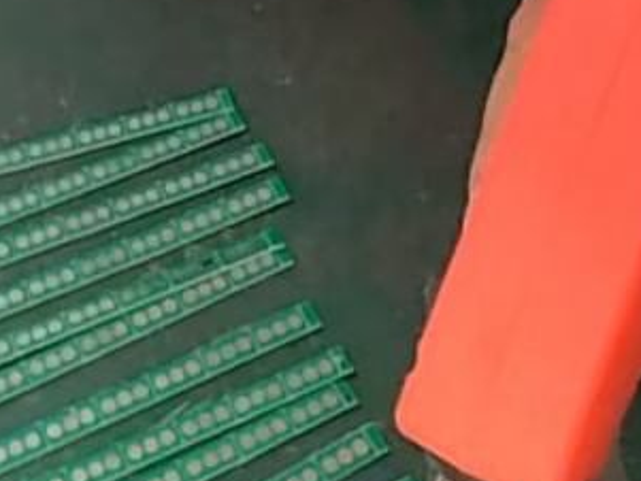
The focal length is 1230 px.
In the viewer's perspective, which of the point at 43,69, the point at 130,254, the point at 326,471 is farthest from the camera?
the point at 43,69

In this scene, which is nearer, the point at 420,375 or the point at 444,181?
the point at 420,375

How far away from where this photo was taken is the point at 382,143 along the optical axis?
1.039 ft

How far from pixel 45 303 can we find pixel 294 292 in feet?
0.19

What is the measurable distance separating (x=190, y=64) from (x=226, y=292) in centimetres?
7.1

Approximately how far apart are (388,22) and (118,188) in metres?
0.09

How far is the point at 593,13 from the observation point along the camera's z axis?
164mm

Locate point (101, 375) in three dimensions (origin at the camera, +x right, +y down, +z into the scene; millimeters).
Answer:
(-50, 31, 278)

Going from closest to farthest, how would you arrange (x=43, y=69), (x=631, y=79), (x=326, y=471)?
1. (x=631, y=79)
2. (x=326, y=471)
3. (x=43, y=69)

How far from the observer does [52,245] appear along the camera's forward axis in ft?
0.97

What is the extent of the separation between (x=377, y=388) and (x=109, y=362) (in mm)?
61

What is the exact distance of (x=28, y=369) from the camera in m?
0.28

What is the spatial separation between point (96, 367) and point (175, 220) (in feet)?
0.14

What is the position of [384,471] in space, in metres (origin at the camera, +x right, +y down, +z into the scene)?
(0.014, 0.050, 0.269)

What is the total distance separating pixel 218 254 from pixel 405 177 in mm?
52

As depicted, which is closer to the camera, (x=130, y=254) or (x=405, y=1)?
(x=130, y=254)

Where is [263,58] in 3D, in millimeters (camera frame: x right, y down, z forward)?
(-15, -49, 328)

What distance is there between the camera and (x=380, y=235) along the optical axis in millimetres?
301

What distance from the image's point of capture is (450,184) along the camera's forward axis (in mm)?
311

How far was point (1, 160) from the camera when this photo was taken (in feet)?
1.01

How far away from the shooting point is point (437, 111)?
32.2 cm

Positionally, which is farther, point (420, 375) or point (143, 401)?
point (143, 401)

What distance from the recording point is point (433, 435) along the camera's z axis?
0.573 ft
